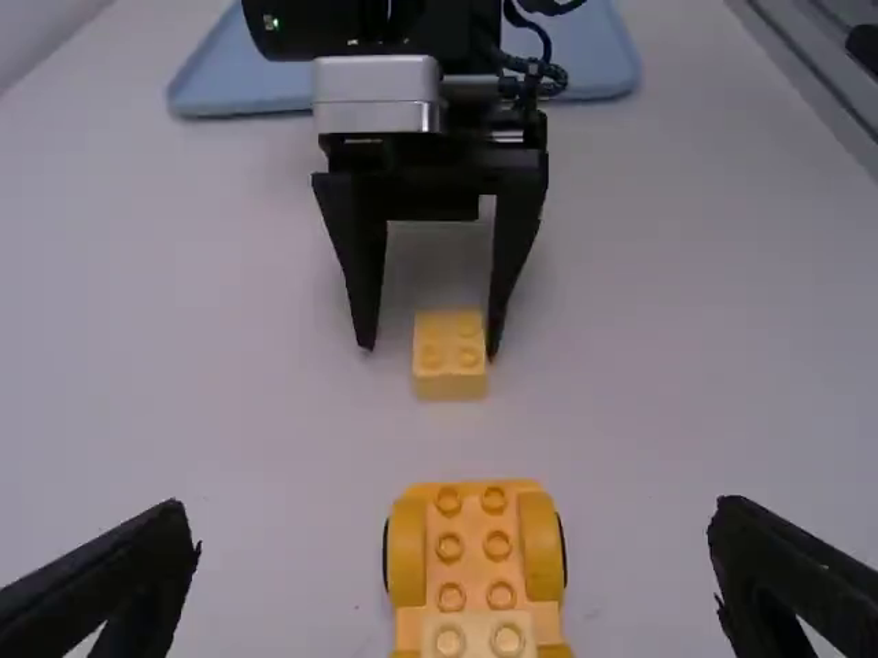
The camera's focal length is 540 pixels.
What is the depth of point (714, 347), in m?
0.25
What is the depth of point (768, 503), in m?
0.20
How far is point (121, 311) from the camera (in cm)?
28.8
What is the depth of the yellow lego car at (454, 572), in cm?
17.0
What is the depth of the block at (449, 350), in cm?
25.2
